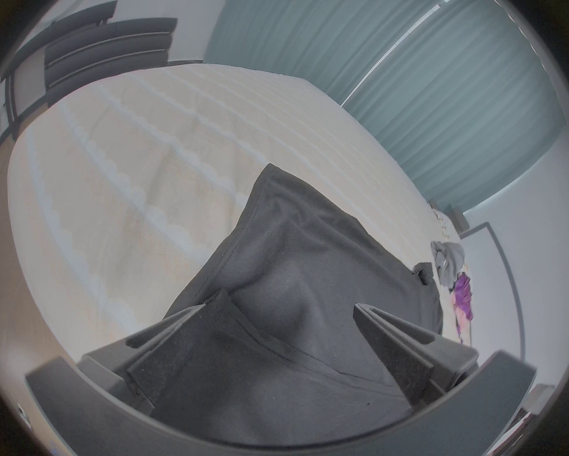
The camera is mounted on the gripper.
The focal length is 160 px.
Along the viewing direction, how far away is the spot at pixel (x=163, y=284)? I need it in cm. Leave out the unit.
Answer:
10.0
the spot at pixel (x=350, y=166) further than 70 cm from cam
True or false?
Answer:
false
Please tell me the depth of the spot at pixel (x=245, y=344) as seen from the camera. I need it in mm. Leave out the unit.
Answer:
104
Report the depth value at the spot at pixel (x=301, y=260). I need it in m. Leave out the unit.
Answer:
0.167
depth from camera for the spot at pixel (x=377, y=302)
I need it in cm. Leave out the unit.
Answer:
20.2
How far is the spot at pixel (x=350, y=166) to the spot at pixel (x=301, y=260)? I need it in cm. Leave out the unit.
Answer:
32.3
